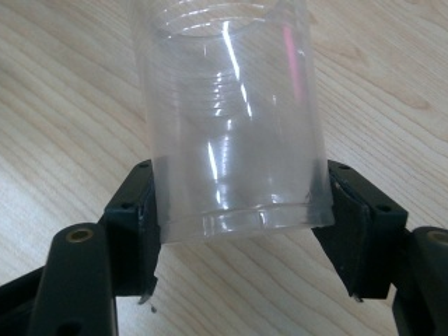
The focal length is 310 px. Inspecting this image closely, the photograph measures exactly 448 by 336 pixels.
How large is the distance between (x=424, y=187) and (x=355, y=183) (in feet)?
0.384

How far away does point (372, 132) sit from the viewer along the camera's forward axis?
0.175 metres

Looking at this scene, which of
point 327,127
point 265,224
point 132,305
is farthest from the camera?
point 327,127

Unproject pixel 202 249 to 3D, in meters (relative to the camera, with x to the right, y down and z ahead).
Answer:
(-0.011, 0.040, 0.150)

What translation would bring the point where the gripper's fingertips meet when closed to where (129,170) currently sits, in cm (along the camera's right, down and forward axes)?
(-5.1, -0.5, 3.8)

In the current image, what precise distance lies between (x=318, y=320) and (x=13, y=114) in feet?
0.603

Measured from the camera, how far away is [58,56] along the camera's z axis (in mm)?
156

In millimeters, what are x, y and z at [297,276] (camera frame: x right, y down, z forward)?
(37, 55, 155)

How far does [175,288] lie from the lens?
5.70 inches

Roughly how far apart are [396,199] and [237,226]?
0.130 metres

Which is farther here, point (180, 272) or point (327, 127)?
point (327, 127)

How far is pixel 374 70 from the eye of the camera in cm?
18.2

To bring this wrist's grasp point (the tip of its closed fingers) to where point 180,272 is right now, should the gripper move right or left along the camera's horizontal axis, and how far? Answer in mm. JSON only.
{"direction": "left", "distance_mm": 25}

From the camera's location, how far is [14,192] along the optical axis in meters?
0.141

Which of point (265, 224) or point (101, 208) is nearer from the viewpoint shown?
point (265, 224)

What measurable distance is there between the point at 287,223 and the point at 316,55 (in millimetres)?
133

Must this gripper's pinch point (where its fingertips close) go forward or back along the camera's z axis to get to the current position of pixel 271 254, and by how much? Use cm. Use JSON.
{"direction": "forward", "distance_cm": 4.2}

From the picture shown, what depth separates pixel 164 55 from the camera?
3.26 inches

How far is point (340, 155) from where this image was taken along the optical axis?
17.0 cm

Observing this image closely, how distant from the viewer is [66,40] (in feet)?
0.518

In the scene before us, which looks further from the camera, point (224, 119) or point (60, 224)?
point (60, 224)

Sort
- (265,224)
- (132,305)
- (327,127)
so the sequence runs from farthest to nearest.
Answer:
(327,127) > (132,305) > (265,224)

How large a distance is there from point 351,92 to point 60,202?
16.7cm

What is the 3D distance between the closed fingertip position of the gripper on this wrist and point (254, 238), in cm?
5.2

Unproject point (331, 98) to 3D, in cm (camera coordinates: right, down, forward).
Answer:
(6.0, -3.9, 17.5)

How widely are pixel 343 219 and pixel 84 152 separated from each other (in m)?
0.124

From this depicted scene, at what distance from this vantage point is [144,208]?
2.88 inches
